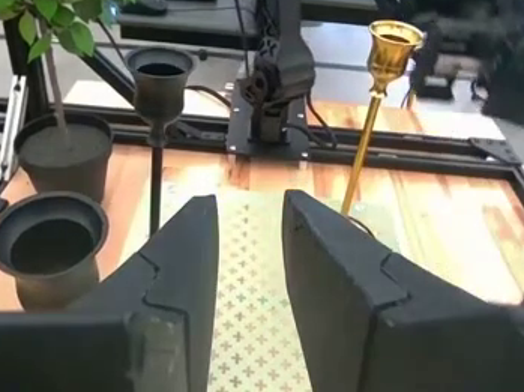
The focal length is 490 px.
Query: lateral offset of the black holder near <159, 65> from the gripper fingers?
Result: Best guess: 33 mm left.
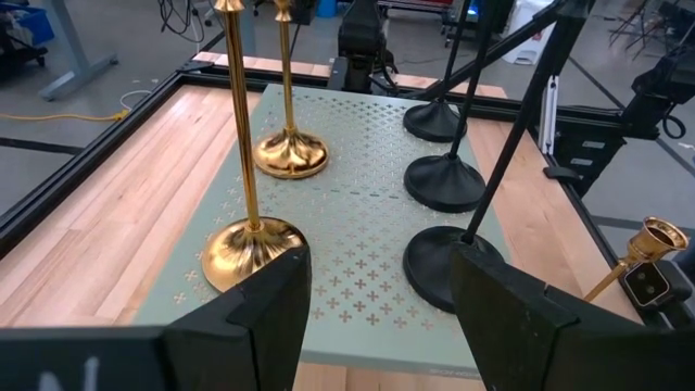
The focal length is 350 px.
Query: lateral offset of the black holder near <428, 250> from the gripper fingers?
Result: Best guess: 42 mm right.
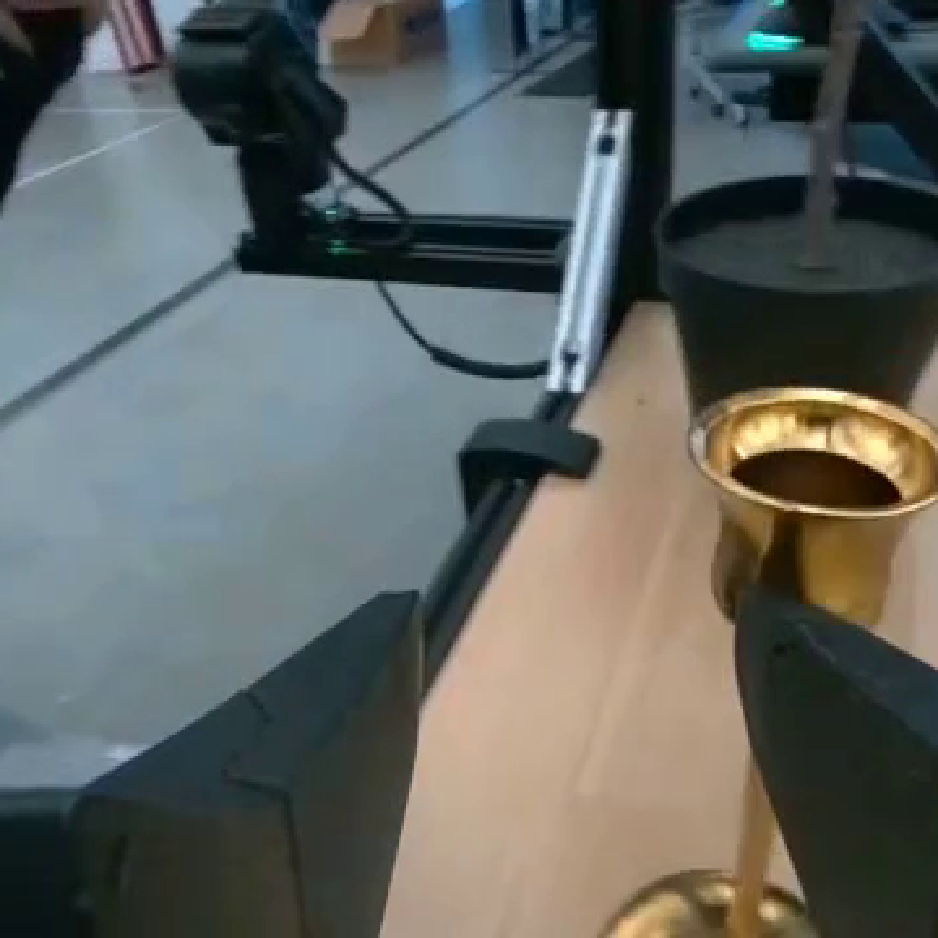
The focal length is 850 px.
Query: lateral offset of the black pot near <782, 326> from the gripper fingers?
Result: Best guess: 84 mm right.
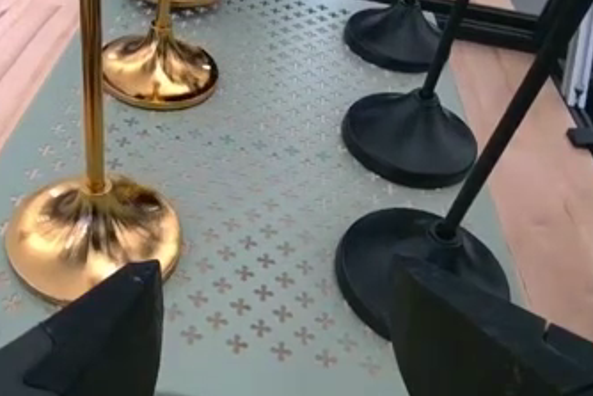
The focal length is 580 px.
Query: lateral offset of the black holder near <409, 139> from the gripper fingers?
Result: Best guess: 79 mm right.
